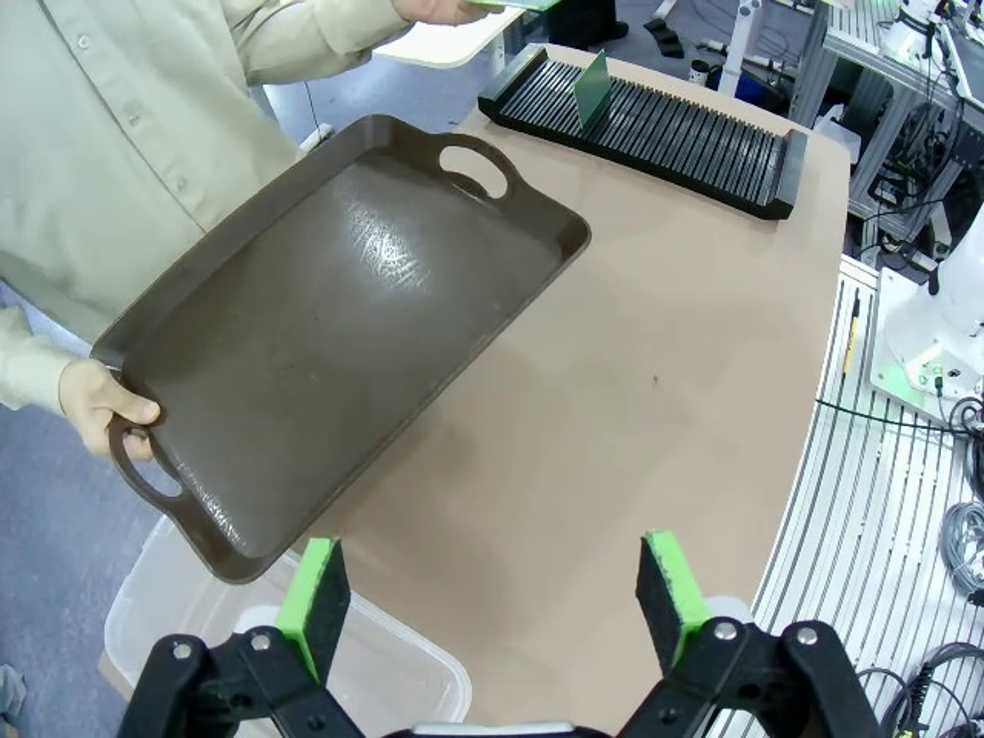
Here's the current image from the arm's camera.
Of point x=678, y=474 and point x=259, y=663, point x=678, y=474 is lower.
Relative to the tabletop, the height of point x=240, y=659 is 43.8 centimeters.
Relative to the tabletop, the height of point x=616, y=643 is 0.0 centimeters.
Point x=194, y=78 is 27.0 centimeters above the tabletop.
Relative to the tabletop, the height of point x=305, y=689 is 44.5 centimeters.
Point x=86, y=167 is 27.9 centimeters above the tabletop.
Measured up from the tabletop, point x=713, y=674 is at 43.9 centimeters.
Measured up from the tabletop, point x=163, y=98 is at 27.6 centimeters.
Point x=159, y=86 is 28.9 centimeters above the tabletop.
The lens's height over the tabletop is 54.0 centimeters.
